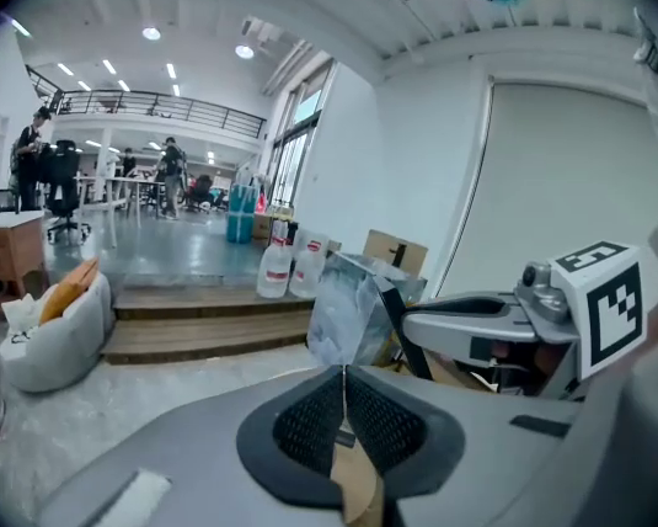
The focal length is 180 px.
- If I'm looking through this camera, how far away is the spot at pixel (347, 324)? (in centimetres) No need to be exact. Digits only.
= 105
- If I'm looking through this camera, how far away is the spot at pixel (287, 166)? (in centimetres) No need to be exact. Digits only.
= 422
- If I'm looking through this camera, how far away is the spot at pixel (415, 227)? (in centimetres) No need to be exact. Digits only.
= 131
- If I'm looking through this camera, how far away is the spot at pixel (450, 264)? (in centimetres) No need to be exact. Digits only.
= 125
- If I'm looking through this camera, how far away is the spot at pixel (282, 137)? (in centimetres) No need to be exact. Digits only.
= 465
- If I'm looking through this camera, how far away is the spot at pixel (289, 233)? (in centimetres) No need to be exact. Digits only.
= 201
